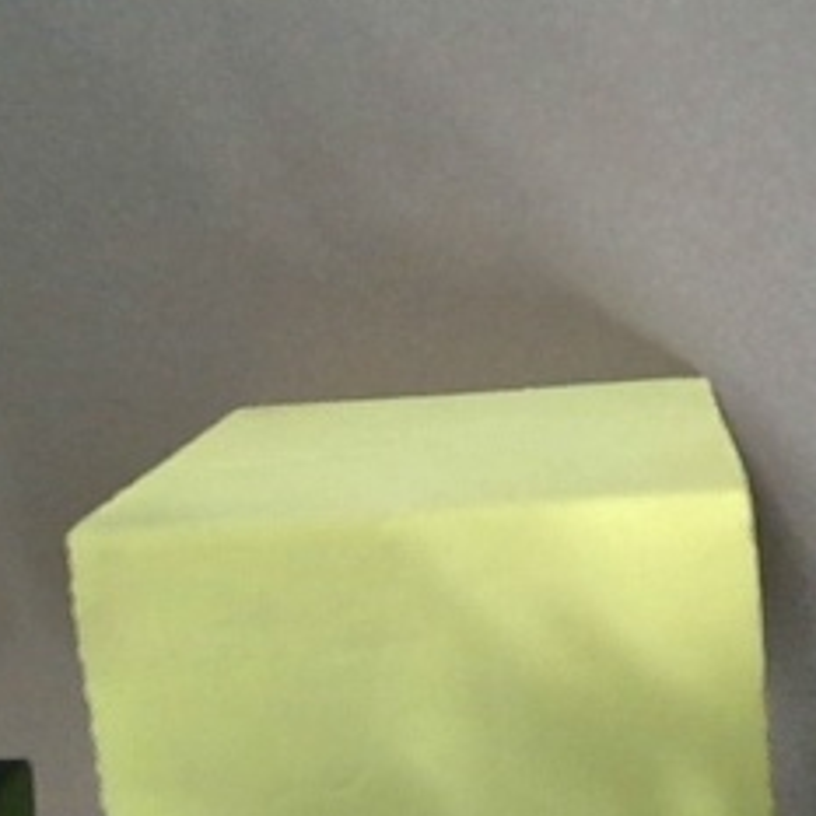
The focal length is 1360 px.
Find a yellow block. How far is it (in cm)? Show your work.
Pixel: (422, 653)
Endpoints: (100, 776), (764, 729)
Size in the image = sqrt((764 - 100)^2 + (776 - 729)^2) = 666 px
Actual size ≈ 6.0 cm
Depth = focal length * actual size / size in the image = 1360 * 6.0 / 666 = 12.3 cm
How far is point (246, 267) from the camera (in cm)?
17.9
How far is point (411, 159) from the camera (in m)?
0.175
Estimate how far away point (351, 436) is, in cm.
15.8
